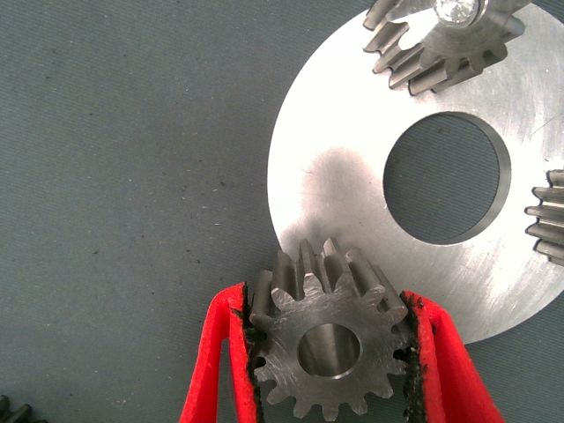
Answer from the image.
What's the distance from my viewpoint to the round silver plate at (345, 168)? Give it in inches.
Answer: 5.1 in
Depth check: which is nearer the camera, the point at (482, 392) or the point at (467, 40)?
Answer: the point at (482, 392)
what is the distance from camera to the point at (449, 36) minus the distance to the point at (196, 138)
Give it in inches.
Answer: -1.4 in
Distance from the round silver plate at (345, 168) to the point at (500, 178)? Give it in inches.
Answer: 2.6 in
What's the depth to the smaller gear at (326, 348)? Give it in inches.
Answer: 3.3 in
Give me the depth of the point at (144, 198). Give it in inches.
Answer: 5.3 in
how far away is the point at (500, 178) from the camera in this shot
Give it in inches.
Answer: 5.5 in
